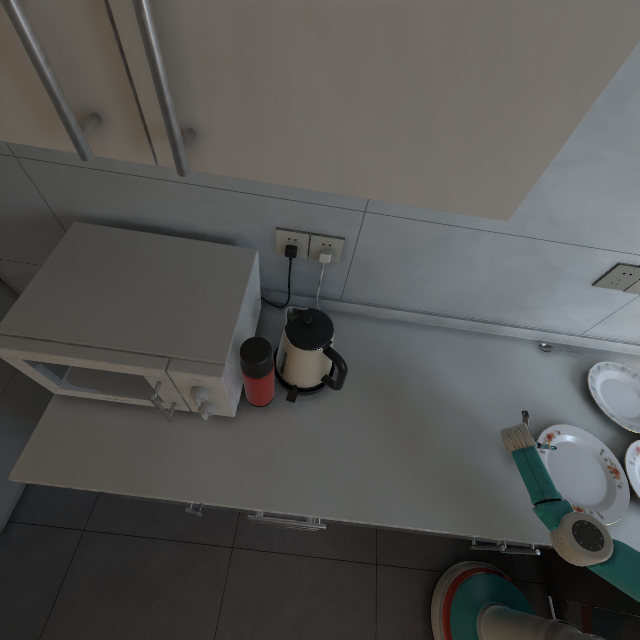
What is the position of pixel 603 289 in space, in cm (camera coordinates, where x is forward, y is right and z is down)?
(93.8, 77.7, -8.4)

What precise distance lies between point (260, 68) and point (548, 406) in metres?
1.134

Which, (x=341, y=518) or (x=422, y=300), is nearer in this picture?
(x=341, y=518)

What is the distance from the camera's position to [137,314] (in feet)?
2.385

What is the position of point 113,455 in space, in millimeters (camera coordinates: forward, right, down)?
(819, -494, 324)

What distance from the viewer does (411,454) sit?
2.947ft

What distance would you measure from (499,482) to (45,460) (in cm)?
111.1

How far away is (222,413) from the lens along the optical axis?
865mm

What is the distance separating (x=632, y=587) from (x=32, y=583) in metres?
1.826

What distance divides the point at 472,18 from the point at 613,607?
164.8 cm

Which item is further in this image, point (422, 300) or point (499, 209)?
point (422, 300)

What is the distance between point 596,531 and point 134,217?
1.215m

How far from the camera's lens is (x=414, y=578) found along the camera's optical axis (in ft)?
4.641

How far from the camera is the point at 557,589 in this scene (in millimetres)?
1389

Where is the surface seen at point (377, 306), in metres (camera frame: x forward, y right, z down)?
(1.093, 0.184, -0.043)

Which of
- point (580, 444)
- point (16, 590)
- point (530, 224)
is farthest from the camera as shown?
point (16, 590)

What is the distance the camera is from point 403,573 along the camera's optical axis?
4.658 feet

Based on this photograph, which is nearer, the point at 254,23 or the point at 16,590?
the point at 254,23

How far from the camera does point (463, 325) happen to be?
44.21 inches

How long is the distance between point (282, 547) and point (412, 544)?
1.834 ft

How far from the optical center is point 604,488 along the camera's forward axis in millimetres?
899

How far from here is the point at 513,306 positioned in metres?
1.037

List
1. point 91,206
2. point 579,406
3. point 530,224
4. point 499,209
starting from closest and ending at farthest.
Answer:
point 499,209, point 530,224, point 91,206, point 579,406
